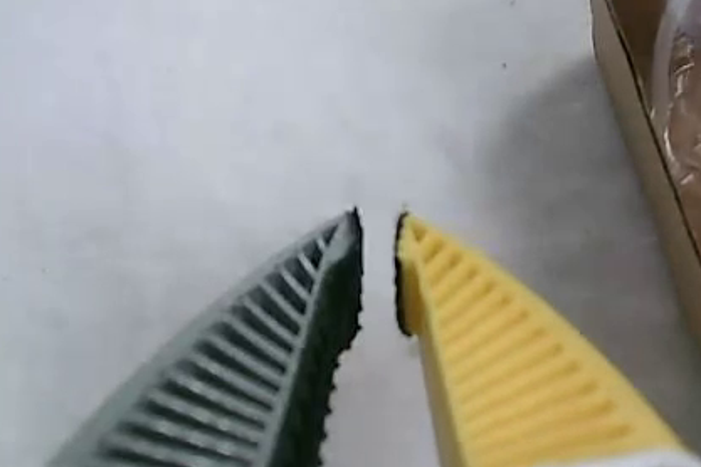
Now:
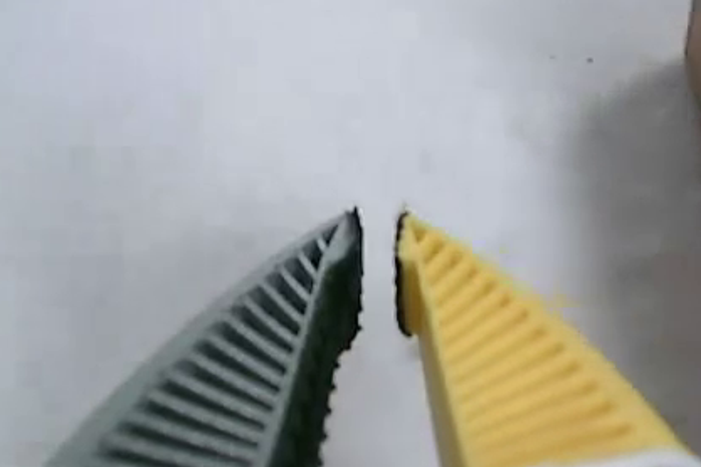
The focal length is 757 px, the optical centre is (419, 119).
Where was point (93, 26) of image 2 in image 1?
[20, 86]
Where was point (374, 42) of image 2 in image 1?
[296, 71]
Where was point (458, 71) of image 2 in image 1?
[379, 90]
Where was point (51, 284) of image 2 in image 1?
[0, 350]
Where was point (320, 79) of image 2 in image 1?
[246, 114]
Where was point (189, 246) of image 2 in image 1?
[132, 295]
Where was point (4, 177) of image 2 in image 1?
out of view
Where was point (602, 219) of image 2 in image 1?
[528, 219]
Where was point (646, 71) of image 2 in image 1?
[559, 69]
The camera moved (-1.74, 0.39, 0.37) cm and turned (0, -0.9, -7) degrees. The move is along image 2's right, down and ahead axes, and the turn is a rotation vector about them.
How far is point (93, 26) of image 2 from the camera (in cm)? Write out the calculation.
Same point in image 1: (20, 86)
Lens distortion: small
Without the rotation = (20, 86) rotated by (0, 0.9, 7) degrees = (42, 39)
Disparity in x = 42 - 93 = -51 px
Pixels from centre = 42 - 419 = -377 px
Depth = (focal length × move right - pixels from centre × move ahead) / disparity = (757 × (-1.74) - (-377) × 0.37) / (-51) = (-1317.18 - (-139.49)) / (-51) = -1177.69 / (-51) = 23.1 cm
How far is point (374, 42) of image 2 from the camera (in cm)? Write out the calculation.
Same point in image 1: (296, 71)
Lens distortion: small
Without the rotation = (296, 71) rotated by (0, 0.9, 7) degrees = (315, 57)
Disparity in x = 315 - 374 = -59 px
Pixels from centre = 315 - 419 = -104 px
Depth = (focal length × move right - pixels from centre × move ahead) / disparity = (757 × (-1.74) - (-104) × 0.37) / (-59) = (-1317.18 - (-38.48)) / (-59) = -1278.7 / (-59) = 21.7 cm
